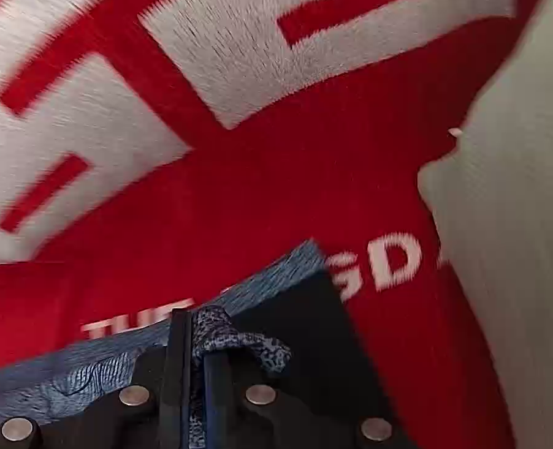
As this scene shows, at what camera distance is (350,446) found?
0.07 meters

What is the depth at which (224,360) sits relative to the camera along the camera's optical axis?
0.09 meters

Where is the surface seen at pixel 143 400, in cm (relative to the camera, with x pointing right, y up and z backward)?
(-2.8, -4.0, -7.4)

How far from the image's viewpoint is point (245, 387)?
8.4 cm

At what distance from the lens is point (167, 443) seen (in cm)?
6.6

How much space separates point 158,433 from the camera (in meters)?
0.07

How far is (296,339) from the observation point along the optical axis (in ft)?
0.52

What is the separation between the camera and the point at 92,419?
6.4 centimetres

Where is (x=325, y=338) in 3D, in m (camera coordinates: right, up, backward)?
(0.022, -0.048, -0.156)

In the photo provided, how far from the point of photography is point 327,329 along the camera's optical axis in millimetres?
158

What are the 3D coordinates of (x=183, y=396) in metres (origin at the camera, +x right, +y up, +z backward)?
(-0.020, -0.039, -0.078)

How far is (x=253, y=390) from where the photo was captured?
0.08 metres
